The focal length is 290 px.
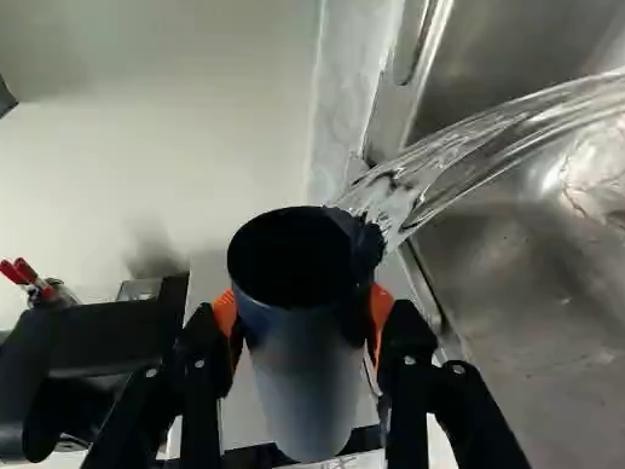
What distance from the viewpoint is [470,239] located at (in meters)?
0.36

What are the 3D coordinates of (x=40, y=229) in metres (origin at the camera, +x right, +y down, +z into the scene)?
(-0.552, -0.011, 0.558)

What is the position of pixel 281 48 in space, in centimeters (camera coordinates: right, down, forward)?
(-4.6, -26.3, 41.0)

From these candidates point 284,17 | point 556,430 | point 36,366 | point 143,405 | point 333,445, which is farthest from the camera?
point 36,366

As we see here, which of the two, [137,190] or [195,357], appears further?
[137,190]

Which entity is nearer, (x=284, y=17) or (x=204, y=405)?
(x=204, y=405)

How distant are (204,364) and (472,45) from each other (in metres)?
0.36

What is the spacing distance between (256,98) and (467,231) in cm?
36.1

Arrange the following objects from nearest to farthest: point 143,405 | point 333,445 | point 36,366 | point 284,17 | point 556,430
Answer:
point 143,405 < point 333,445 < point 556,430 < point 284,17 < point 36,366

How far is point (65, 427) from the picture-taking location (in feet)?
1.55

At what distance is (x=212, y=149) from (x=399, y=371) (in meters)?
0.48

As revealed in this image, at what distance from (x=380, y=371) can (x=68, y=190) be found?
2.048ft

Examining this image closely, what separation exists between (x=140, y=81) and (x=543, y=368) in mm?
587

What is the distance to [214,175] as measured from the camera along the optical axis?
21.23 inches

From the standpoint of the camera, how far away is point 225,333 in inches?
5.37

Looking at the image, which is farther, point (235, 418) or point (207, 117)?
point (207, 117)

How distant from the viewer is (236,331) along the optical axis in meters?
0.15

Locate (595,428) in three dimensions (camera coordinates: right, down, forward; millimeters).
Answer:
(225, 154, 227)

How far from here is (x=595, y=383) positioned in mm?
250

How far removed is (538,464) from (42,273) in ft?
3.03

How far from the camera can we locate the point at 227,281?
0.55 m

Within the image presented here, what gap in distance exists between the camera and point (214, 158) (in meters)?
0.51

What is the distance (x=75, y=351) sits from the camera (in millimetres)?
464
